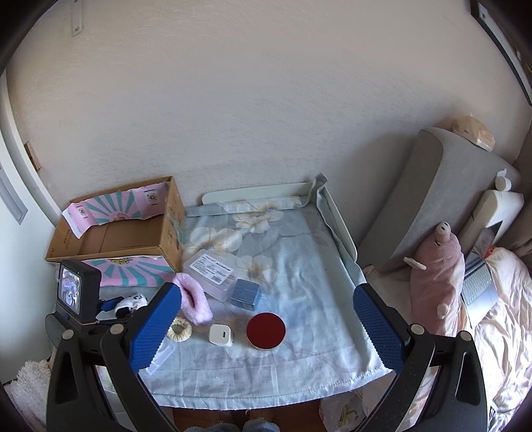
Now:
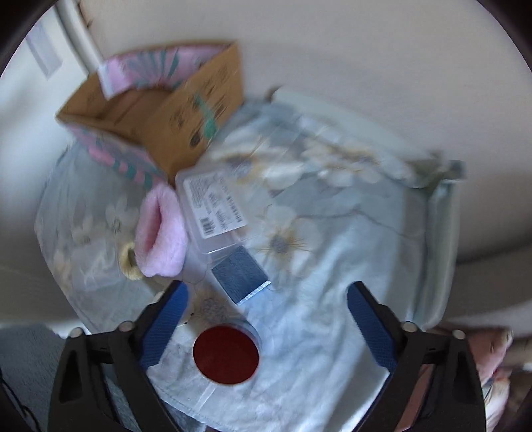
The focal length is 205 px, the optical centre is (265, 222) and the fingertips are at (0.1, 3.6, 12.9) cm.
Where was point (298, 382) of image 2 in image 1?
[314, 331]
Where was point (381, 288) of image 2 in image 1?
[317, 262]
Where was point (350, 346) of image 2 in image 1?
[325, 299]
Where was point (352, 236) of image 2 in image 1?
[285, 249]
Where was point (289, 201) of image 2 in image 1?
[244, 252]
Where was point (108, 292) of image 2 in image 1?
[169, 363]
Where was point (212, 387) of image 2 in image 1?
[273, 369]
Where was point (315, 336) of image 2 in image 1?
[301, 303]
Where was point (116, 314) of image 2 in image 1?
[185, 373]
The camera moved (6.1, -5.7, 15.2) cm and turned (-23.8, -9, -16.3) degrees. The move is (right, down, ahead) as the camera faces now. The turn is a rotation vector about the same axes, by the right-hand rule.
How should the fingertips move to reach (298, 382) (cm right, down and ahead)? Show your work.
In image 1: (314, 331)
Lens distortion: too large to triangulate
Estimated depth ≈ 15.1 cm
Right of the camera ≈ 3.2 cm
Down from the camera ≈ 15.6 cm
Offset = (right, down, depth) - fingertips = (3.2, 15.6, 15.1) - (0.1, 3.6, 12.9) = (3.1, 12.0, 2.2) cm
Between the fingers? no
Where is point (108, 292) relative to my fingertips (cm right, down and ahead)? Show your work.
In image 1: (169, 363)
Lens distortion: too large to triangulate
Estimated depth ≈ 18.2 cm
Right of the camera ≈ -19.0 cm
Down from the camera ≈ 8.5 cm
Offset = (right, down, depth) - fingertips = (-19.0, 8.5, 18.2) - (0.1, 3.6, 12.9) = (-19.1, 4.9, 5.3) cm
Between the fingers? no
